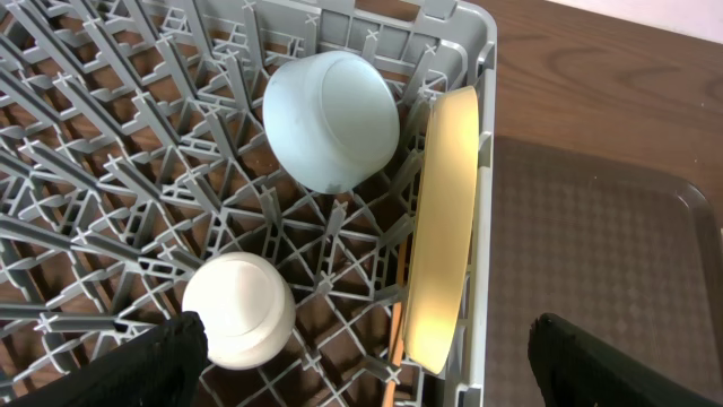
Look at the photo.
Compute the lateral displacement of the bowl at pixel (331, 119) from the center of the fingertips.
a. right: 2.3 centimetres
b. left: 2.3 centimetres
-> b.
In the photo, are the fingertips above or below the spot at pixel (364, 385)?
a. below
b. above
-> b.
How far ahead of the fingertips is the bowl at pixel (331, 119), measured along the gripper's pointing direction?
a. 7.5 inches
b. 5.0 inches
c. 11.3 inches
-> a.
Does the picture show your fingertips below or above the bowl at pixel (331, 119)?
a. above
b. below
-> b.
